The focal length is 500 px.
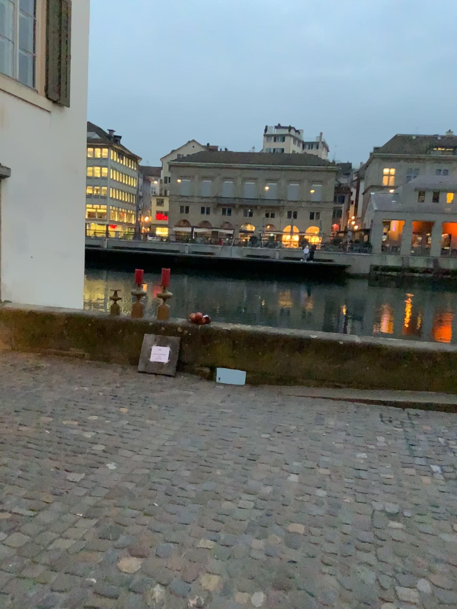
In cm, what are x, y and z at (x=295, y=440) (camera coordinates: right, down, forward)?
(52, 109, 385)

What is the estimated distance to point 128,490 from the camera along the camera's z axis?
9.40 ft

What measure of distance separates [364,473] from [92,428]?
6.56ft

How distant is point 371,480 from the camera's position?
3164mm

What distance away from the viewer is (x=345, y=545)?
2412mm

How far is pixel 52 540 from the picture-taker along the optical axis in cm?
233

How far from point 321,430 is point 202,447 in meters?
1.08

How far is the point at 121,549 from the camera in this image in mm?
2254

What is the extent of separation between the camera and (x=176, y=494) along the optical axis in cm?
283

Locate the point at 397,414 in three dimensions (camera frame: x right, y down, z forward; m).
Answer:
(1.64, 1.12, 4.86)

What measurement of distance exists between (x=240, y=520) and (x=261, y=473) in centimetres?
63

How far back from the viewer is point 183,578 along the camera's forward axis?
2076 millimetres

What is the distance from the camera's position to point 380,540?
2473mm

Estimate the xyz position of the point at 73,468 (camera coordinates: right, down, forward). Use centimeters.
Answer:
(-95, 106, 312)

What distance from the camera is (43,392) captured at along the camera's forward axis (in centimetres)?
467
